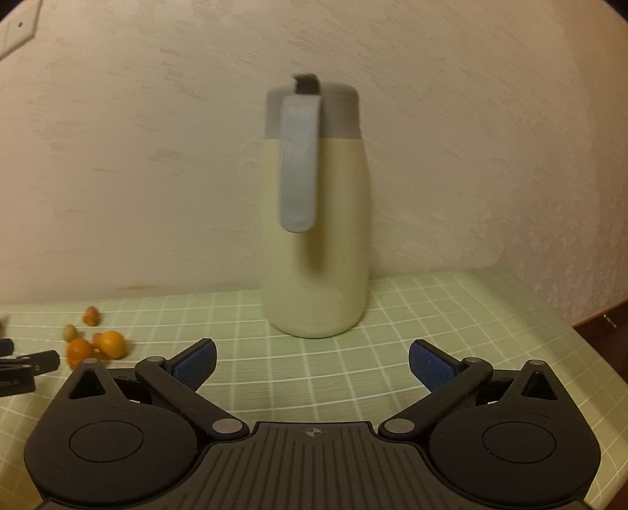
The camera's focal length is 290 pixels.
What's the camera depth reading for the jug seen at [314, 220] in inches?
I'd estimate 8.6 in.

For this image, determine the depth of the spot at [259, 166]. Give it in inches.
14.8 in.

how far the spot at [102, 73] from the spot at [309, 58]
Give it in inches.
About 11.8 in apart.

